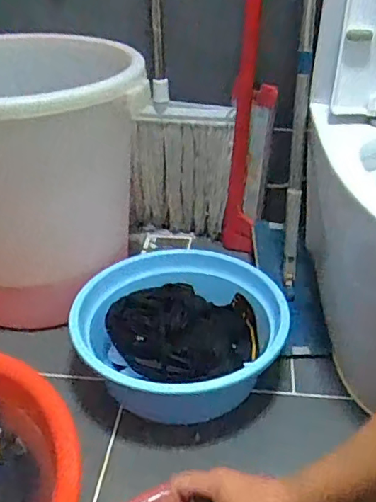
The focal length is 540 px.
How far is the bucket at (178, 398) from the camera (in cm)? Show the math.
Opposite edges: (67, 329), (290, 329)
Physical size ≈ 39.4 cm
Size in pixels = 290 − 67 = 223 px
Distance from the camera = focal length × physical size / size in pixels = 540 × 39.4 / 223 = 95.4 cm
